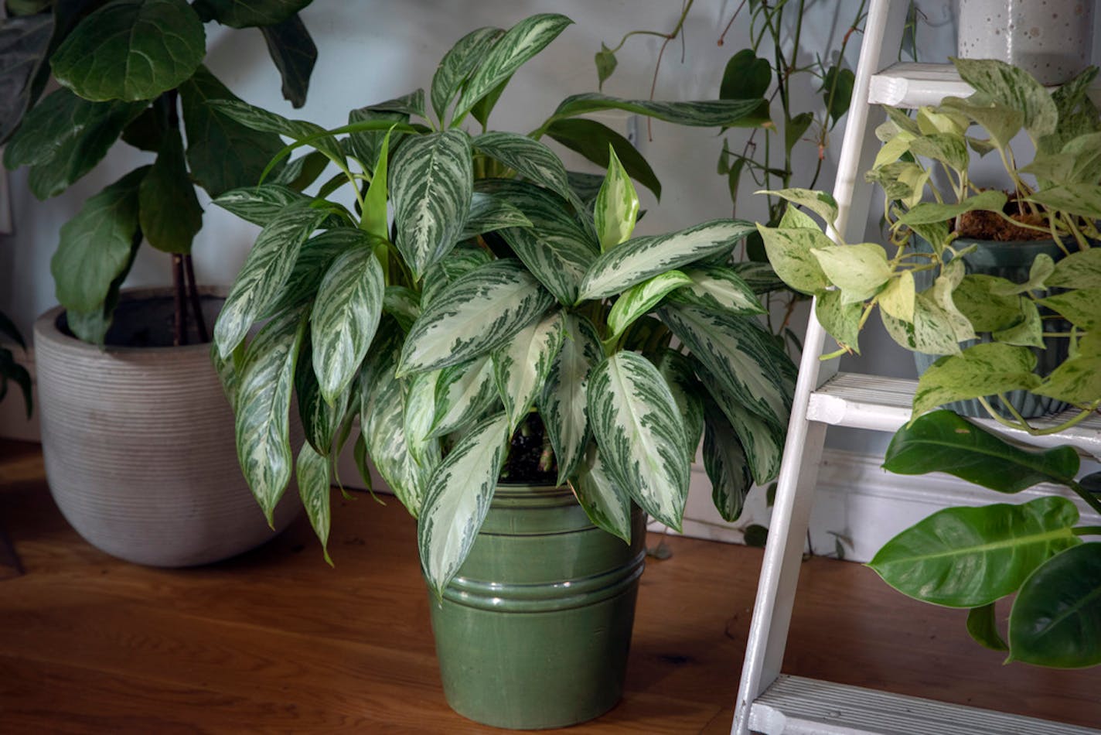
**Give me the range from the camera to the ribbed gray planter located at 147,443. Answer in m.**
1.95

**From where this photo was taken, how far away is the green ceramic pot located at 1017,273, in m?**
1.44

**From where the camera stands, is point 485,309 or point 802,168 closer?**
point 485,309

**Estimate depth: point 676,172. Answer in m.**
2.10

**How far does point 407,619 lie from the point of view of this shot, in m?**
1.94

